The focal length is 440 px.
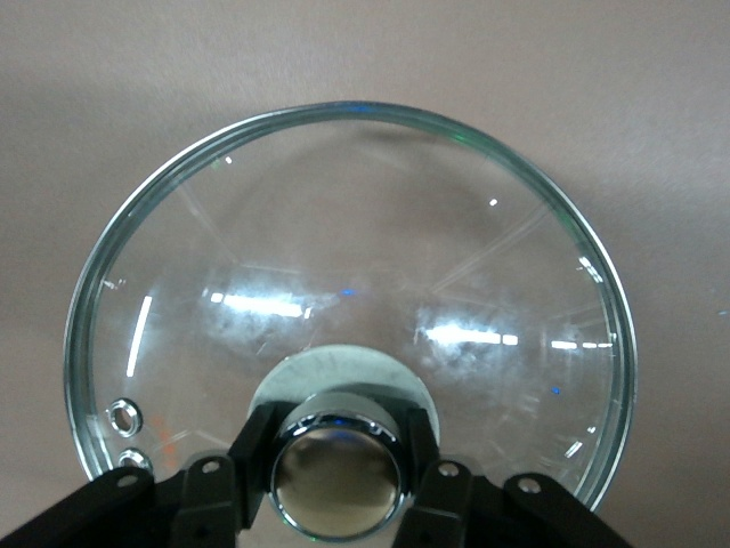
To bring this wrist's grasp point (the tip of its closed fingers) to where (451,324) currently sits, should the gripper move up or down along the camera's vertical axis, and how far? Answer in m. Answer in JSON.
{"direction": "up", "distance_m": 0.037}

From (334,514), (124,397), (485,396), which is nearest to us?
(334,514)

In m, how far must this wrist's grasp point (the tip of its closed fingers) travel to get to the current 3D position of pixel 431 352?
0.091

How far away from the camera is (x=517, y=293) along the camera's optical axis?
228 millimetres

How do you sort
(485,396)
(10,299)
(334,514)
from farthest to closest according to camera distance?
1. (10,299)
2. (485,396)
3. (334,514)

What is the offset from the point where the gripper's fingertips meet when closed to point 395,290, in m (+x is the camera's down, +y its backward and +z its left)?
(-0.056, -0.079, -0.025)

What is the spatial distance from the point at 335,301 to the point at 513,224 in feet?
0.337

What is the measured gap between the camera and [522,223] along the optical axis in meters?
0.219

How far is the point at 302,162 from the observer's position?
233mm

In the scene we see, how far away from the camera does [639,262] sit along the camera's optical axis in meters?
0.238

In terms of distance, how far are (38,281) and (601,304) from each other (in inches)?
12.31

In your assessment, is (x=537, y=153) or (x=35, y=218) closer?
(x=537, y=153)

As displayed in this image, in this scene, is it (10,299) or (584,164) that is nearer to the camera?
(584,164)

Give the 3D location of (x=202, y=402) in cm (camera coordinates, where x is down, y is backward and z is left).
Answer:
(6.7, -23.8, 9.0)

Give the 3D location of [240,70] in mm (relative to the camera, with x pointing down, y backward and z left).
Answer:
(-106, -224, 66)

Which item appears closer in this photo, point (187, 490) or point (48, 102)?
point (187, 490)

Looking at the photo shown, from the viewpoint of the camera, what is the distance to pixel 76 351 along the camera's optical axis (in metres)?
0.186

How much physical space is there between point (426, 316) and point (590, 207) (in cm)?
10.4

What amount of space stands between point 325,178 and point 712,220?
20.4cm

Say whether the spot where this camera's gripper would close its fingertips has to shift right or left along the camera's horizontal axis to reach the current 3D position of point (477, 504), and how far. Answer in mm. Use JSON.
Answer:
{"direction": "right", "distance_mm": 37}

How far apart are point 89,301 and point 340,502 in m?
0.133

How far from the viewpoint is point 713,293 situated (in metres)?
0.240

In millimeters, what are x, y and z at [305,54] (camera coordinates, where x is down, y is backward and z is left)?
(-112, -220, 32)

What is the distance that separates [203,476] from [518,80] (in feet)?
0.706

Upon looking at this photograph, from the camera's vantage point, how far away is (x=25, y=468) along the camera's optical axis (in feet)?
1.012

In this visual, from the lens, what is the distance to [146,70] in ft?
0.747

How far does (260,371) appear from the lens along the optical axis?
9.58 inches
